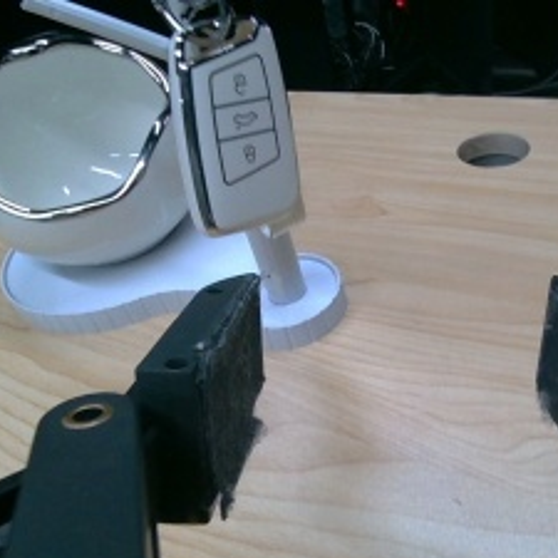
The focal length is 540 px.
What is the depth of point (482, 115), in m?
0.42
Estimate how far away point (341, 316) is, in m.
0.28
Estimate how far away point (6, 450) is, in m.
0.25
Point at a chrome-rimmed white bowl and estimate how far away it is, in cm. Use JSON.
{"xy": [58, 150], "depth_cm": 34.0}
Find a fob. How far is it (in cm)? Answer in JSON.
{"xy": [234, 130], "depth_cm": 17.5}
